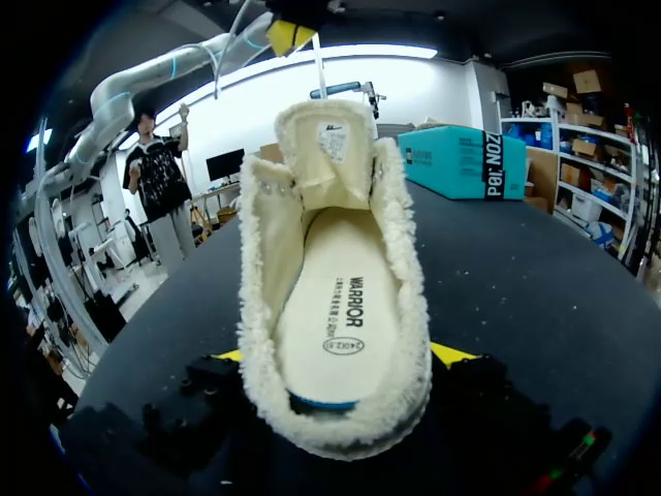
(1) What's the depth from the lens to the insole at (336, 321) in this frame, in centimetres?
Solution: 10.3 centimetres
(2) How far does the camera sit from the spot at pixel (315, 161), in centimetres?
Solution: 14.6 centimetres
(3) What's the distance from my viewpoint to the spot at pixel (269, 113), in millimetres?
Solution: 2625 millimetres
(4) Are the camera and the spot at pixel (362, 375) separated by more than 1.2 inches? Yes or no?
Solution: yes
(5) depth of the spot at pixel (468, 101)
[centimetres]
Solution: 265.9 centimetres
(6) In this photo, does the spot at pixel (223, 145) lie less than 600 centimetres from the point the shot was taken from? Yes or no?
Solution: yes
